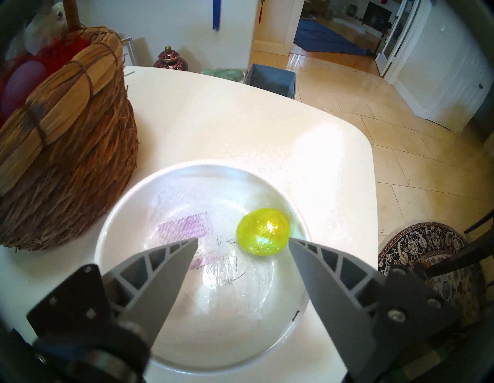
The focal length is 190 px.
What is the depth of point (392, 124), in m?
1.720
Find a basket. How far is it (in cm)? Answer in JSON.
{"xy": [66, 165], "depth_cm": 10.2}
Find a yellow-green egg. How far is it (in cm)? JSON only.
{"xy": [263, 231], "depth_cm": 12.9}
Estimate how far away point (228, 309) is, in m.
0.131
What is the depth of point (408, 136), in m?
1.651
